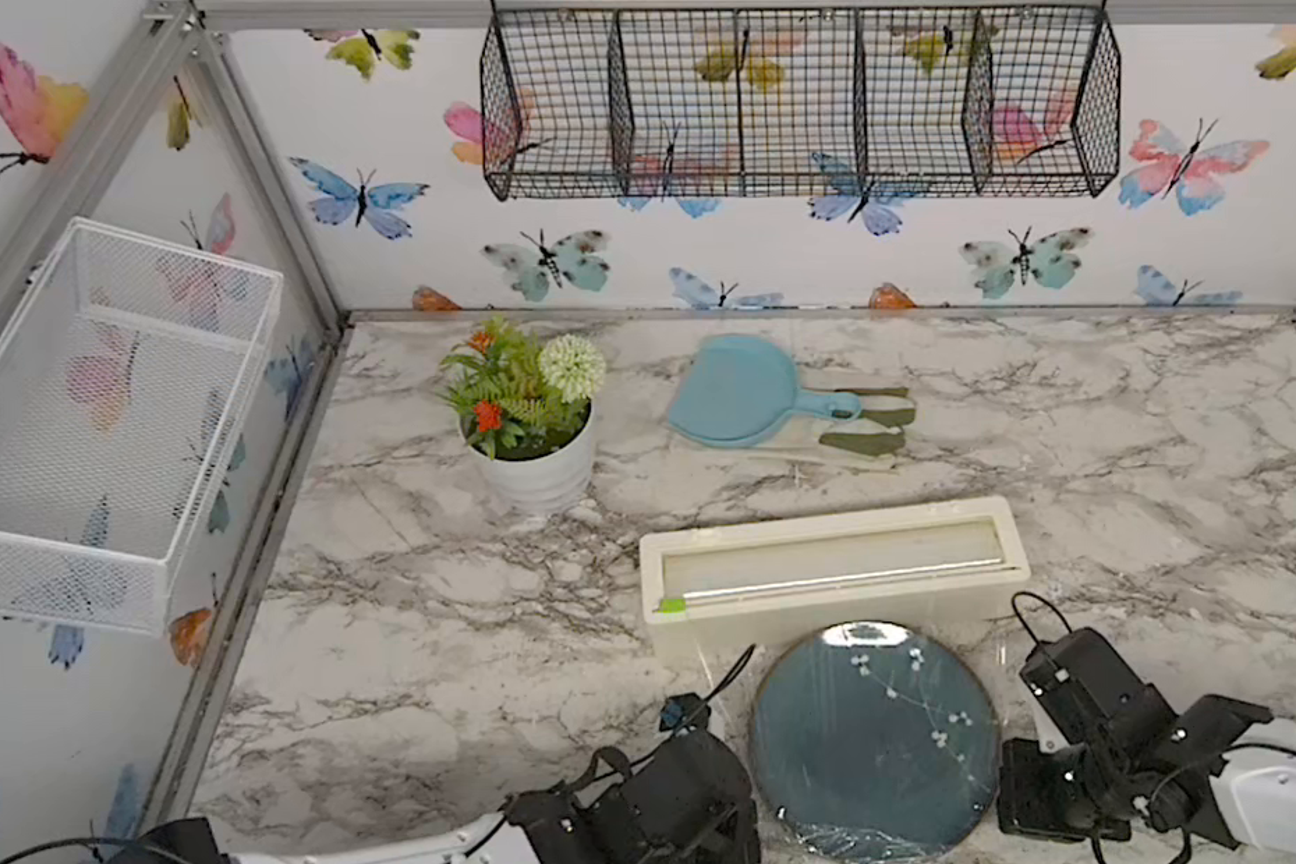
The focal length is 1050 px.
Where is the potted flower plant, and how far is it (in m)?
(524, 409), 0.904 m
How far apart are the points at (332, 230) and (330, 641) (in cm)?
46.8
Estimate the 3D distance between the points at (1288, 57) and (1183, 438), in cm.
39.1
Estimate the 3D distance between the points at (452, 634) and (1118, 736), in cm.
59.8
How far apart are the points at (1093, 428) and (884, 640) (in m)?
0.36
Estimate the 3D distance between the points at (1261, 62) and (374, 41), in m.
0.86
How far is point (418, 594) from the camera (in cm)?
100.2
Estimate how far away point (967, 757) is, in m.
0.88
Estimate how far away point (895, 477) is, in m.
1.09
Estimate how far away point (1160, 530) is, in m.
1.05
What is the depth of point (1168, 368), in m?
1.19
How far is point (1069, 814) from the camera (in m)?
0.76
